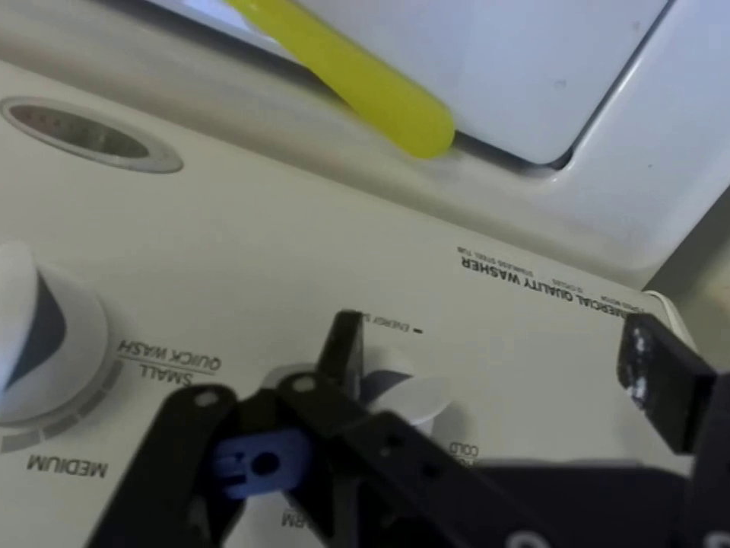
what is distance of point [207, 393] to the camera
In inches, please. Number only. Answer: 4.4
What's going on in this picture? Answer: A black robotic gripper is held over the control panel of a white washing machine, with a yellow-green stick-like object lying near the lid.
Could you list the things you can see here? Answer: Washing machine, control knobs, yellow-green stick-like object, black gripper
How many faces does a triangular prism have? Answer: Five faces
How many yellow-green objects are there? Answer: There is one yellow-green object.
